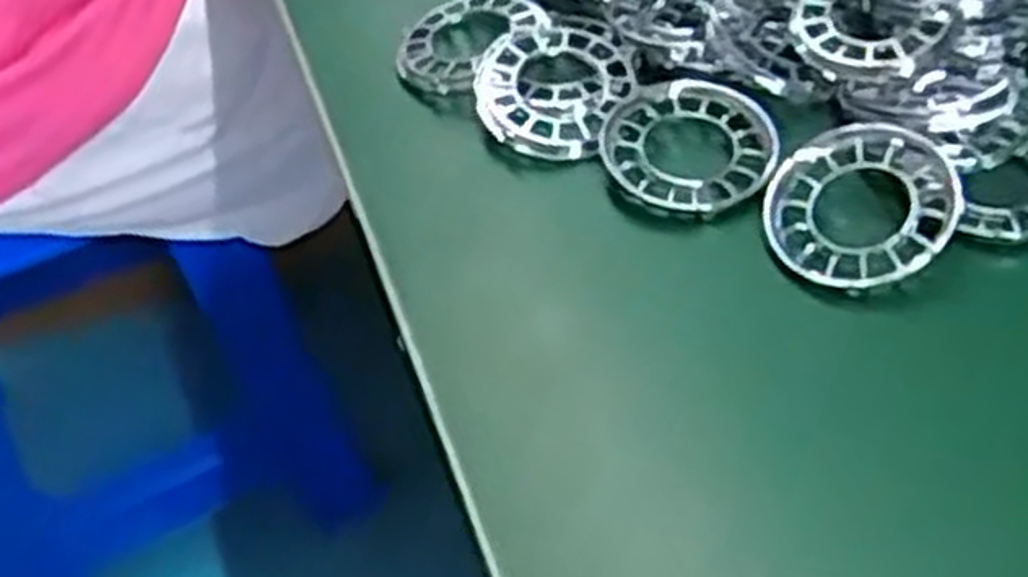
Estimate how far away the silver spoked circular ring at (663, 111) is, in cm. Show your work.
Opposite edges: (598, 149), (780, 149)
True size ≈ 6.2 cm
Apparent size = 780 − 598 = 182 px
Focal length ≈ 1290 px
Depth = focal length × true size ÷ apparent size = 1290 × 6.2 ÷ 182 = 43.9 cm
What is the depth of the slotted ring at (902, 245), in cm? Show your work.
Opposite edges: (761, 207), (964, 207)
True size ≈ 6.3 cm
Apparent size = 964 − 761 = 203 px
Depth = focal length × true size ÷ apparent size = 1290 × 6.3 ÷ 203 = 40.0 cm
